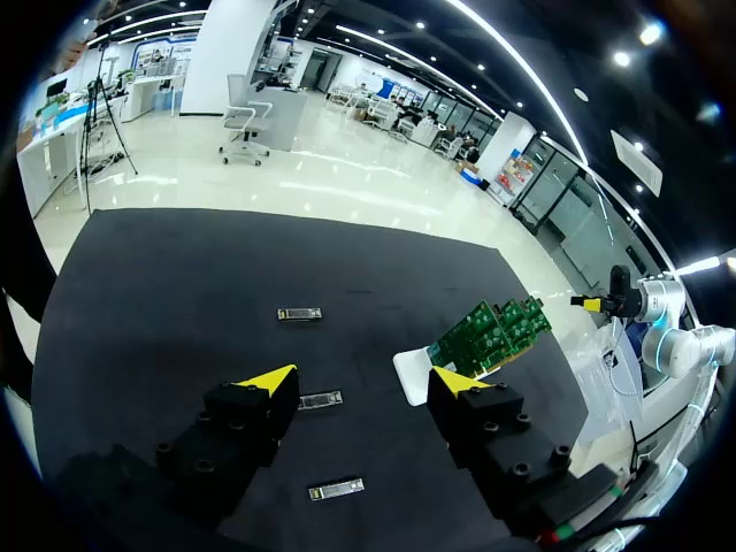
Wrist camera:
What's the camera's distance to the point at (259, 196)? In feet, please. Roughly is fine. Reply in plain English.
The point at (259, 196) is at a depth of 6 ft.

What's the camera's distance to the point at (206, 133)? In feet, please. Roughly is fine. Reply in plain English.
The point at (206, 133) is at a depth of 7 ft.

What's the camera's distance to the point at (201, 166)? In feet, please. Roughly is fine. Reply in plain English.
The point at (201, 166) is at a depth of 6 ft.

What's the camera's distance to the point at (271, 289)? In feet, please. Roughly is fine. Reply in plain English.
The point at (271, 289) is at a depth of 1 ft.

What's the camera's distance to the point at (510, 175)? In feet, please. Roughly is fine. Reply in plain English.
The point at (510, 175) is at a depth of 16 ft.

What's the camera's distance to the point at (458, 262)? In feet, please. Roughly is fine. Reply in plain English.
The point at (458, 262) is at a depth of 2 ft.

